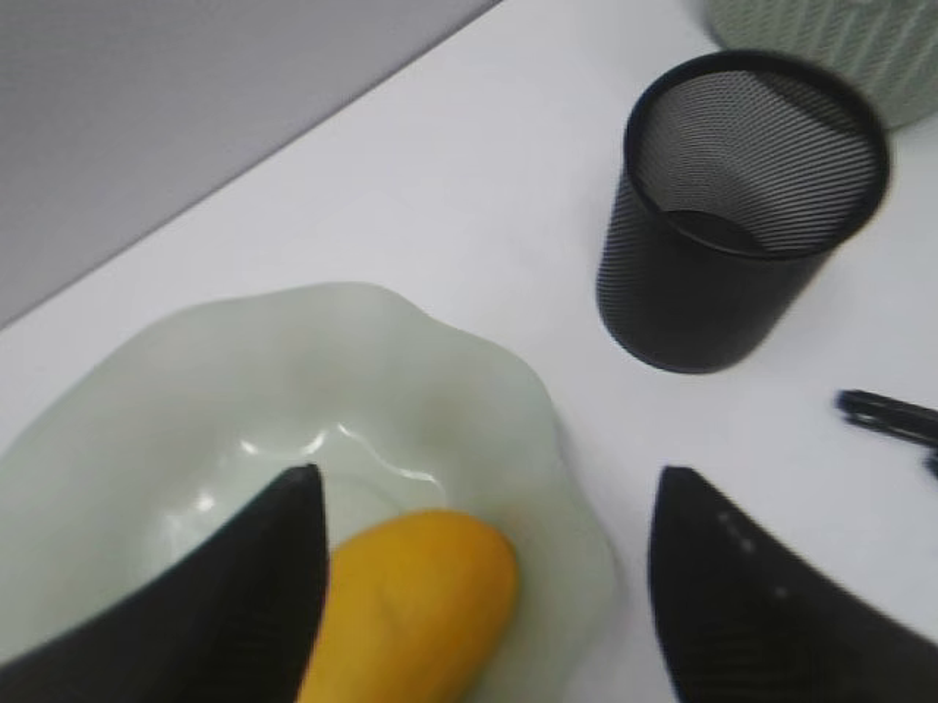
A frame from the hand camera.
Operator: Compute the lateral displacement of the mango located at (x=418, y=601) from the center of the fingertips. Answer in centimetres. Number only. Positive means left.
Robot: 1.8
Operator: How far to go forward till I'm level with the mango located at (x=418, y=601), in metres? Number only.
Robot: 0.077
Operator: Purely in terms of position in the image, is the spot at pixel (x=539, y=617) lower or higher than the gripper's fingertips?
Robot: lower
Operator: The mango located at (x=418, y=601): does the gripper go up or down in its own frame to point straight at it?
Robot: down
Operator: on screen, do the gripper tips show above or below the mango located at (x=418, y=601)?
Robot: above
